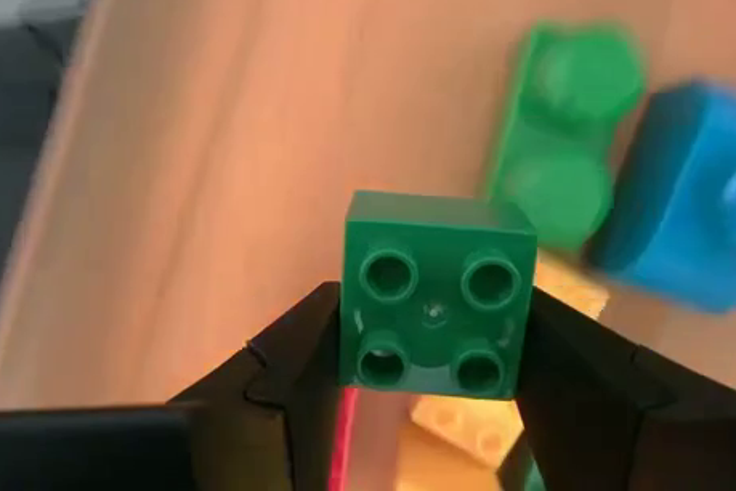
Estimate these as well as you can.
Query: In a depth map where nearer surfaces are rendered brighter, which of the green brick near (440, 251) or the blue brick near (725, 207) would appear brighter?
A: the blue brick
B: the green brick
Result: B
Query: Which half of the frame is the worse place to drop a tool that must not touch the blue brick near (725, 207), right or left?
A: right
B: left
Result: A
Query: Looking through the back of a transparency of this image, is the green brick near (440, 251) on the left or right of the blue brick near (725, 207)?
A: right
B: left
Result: A
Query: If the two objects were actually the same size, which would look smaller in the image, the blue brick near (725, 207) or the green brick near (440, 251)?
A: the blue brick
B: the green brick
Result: A
